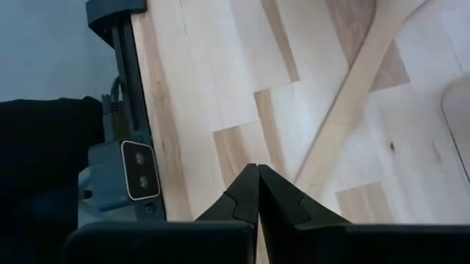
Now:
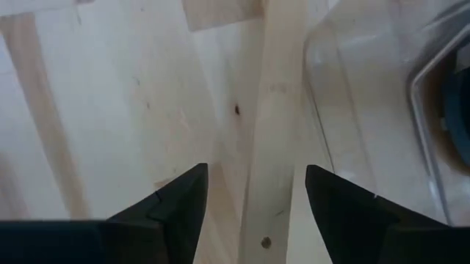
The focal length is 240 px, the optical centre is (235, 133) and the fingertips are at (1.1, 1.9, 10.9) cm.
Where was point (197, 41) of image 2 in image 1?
[371, 99]
